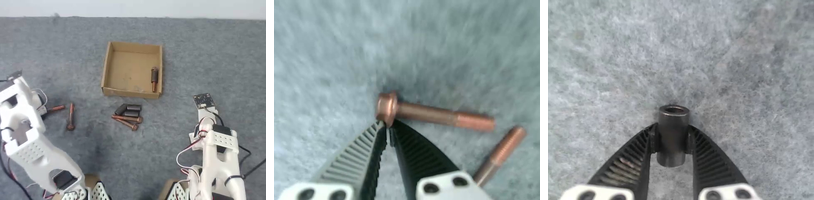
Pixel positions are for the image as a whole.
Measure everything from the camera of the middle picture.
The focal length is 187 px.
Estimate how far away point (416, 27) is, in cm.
8.5
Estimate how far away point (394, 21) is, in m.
0.083
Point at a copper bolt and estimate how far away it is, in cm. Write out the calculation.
Position in the image: (435, 115)
Edge pixels: (376, 105), (476, 130)
Span in the image = √((476 - 376)² + (130 - 105)²) = 103 px
Actual span ≈ 6.3 cm
Distance = focal length × actual span / span in the image = 187 × 6.3 / 103 = 11.4 cm
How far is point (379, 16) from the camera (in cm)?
8.2
